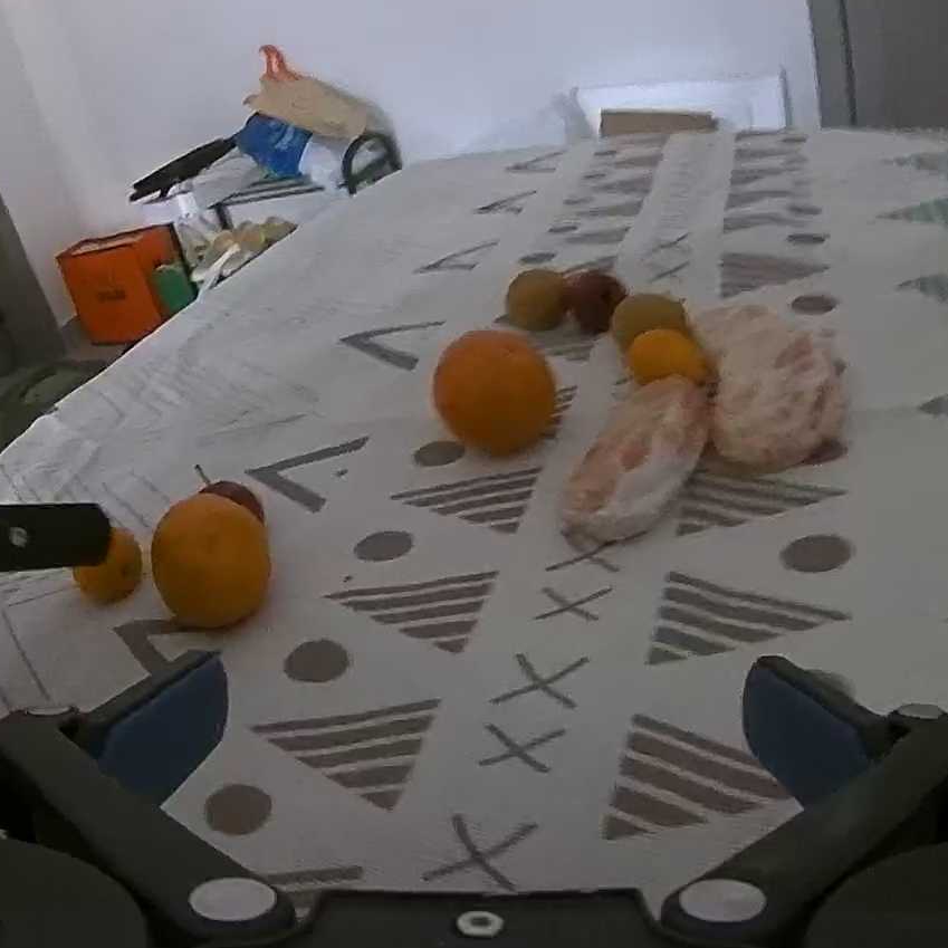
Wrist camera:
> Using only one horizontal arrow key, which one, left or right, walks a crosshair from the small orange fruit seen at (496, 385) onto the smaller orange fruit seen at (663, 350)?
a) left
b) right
b
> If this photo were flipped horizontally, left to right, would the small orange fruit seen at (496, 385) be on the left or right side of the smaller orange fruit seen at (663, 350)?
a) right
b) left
a
